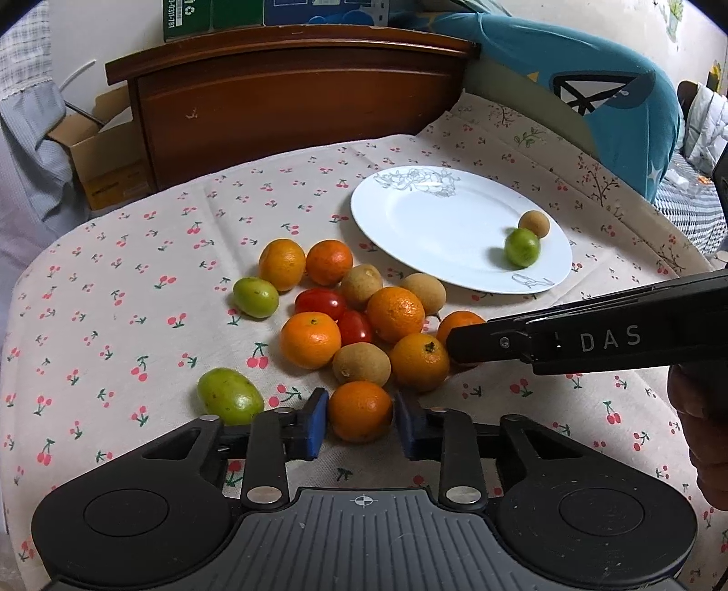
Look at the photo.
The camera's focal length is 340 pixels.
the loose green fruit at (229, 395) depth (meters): 0.148
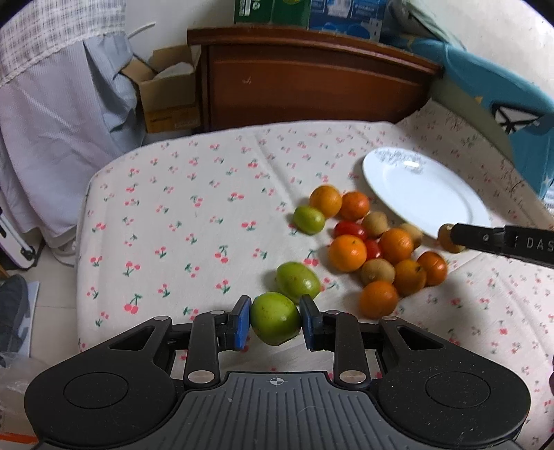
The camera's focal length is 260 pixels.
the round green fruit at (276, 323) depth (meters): 0.127
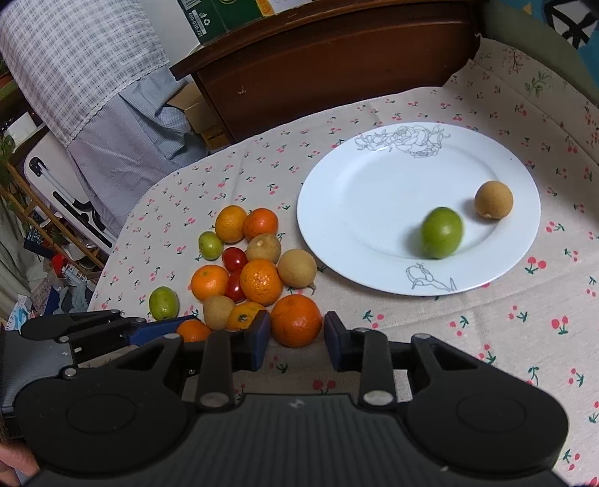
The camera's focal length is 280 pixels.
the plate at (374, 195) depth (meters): 0.230
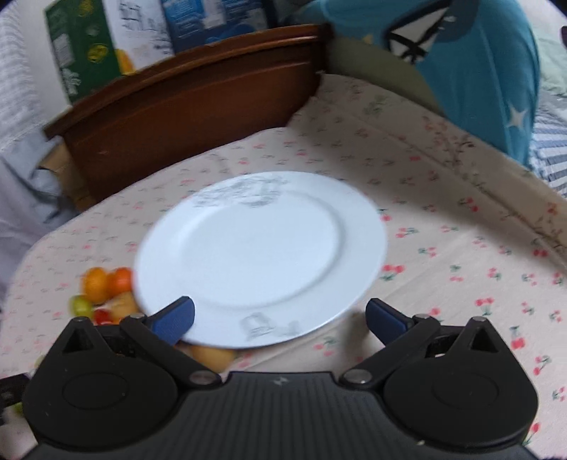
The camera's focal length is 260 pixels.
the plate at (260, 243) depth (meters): 0.222
